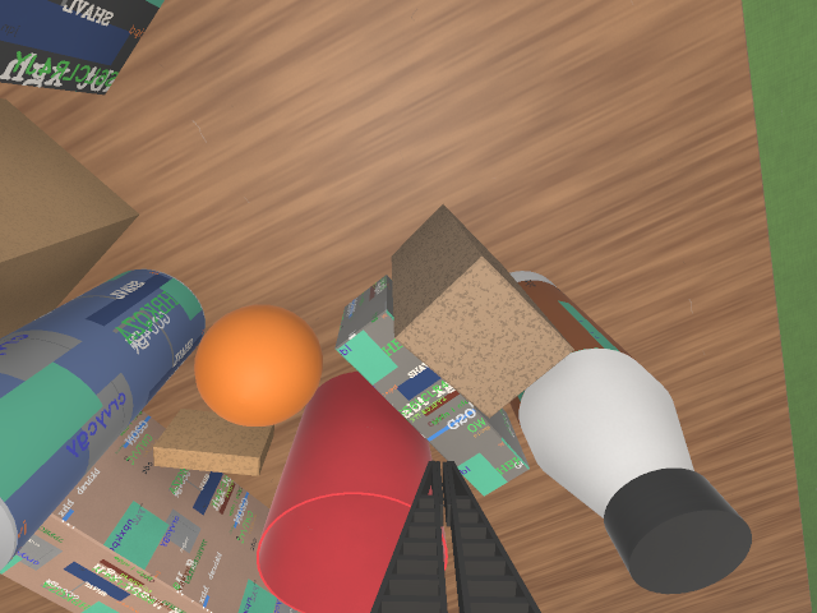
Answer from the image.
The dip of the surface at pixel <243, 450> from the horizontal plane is 88 deg.
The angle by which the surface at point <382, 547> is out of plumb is 2 deg.
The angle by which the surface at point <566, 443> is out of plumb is 22 deg.
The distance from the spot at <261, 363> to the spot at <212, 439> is 3.4 in.
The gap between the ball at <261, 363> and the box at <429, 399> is 0.5 in.
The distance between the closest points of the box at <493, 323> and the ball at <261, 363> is 2.0 in.
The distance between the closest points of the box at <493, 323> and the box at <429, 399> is 0.4 in.
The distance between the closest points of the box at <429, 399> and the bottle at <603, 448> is 0.7 in.
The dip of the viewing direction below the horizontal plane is 67 deg.
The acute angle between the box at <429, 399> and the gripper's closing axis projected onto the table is 52 deg.
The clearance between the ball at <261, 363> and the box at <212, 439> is 1.1 in.
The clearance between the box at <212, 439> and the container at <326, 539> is 0.6 in.
